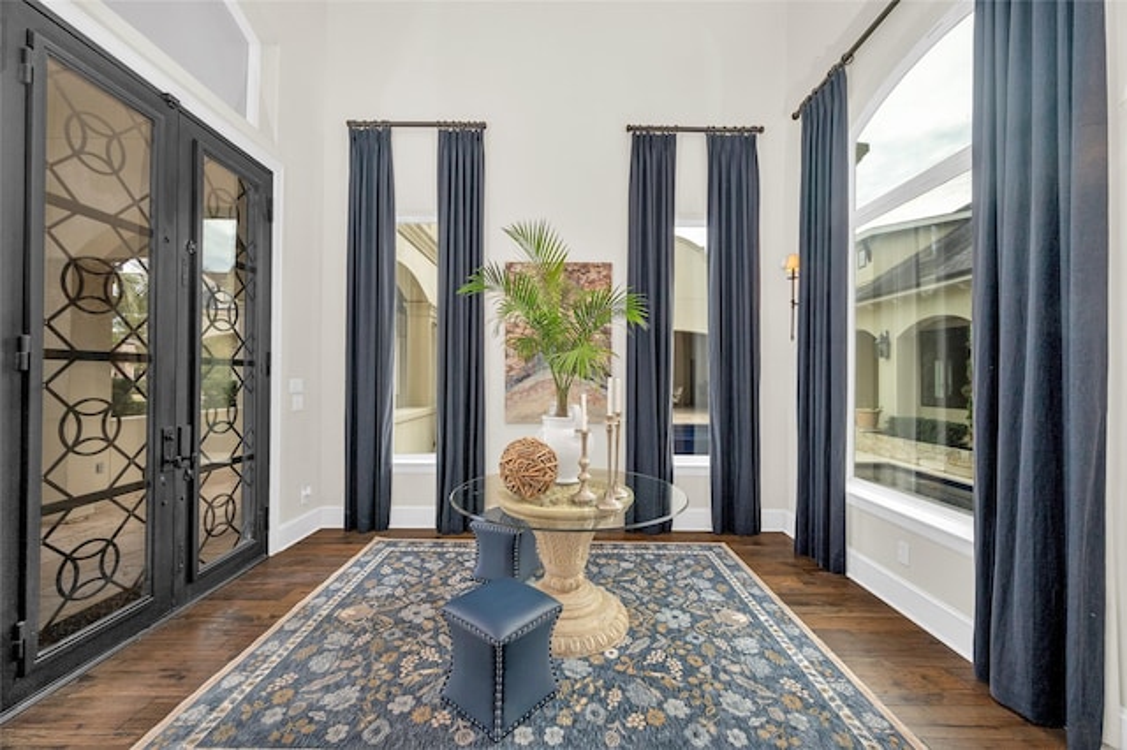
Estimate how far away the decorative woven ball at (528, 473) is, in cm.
216.0
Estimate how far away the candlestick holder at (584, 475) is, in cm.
216.6
